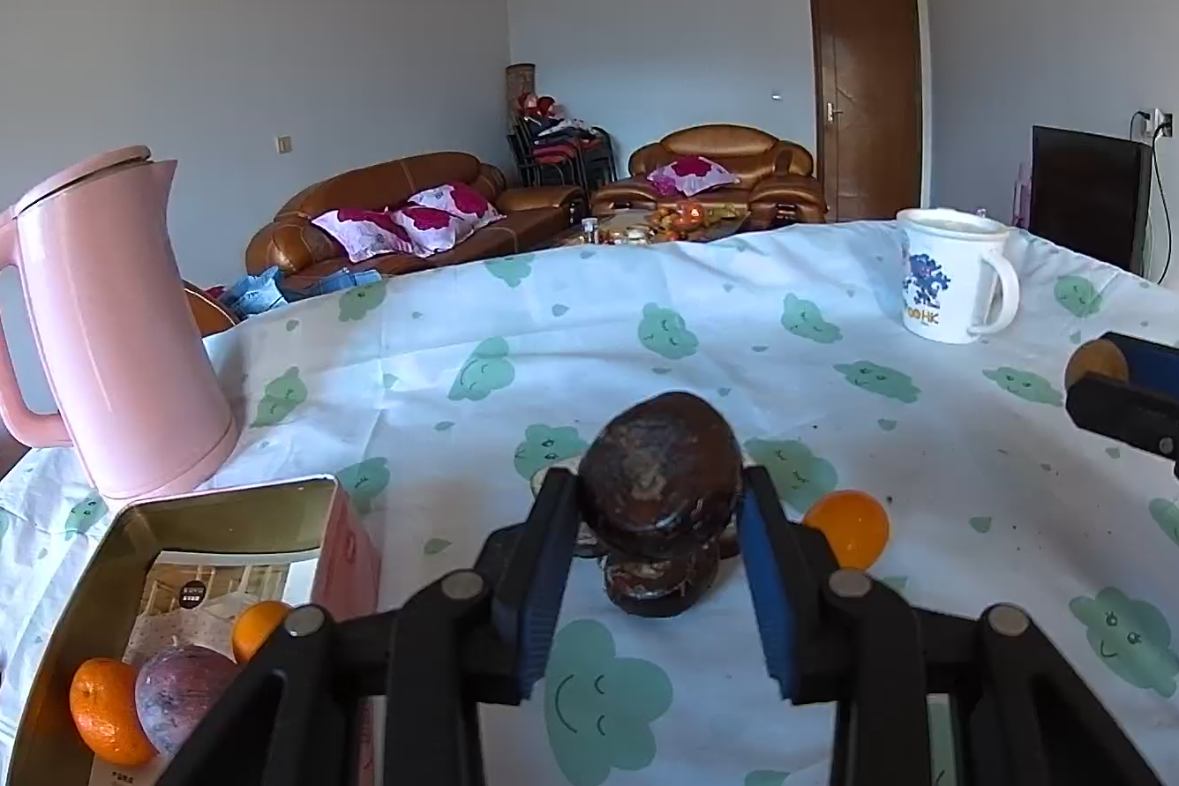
Operator: Suppose the camera faces due south. Is the dark brown fruit located at x=659, y=476 on the west or east side of the white mug?
Robot: East
Operator: Suppose a straight sweep across the picture passes the dark brown fruit located at x=659, y=476 and then the orange located at x=850, y=516. Does it end on the right or left side?
Robot: Right
Operator: With a depth crop keeping only points closer than some threshold, which of the white mug or the orange located at x=850, y=516 could be kept while the other is removed?
Robot: The orange
Operator: To make the centring error on the white mug worse, should the camera be rotated right or left?
Robot: Left
Operator: Assuming they are the same real size, which would fill less of this camera's frame, the dark brown fruit located at x=659, y=476 or the white mug?
Robot: The white mug
Operator: After a horizontal flip (left swapped with right), which half of the image would the orange located at x=850, y=516 be in, right or left?
Robot: Left
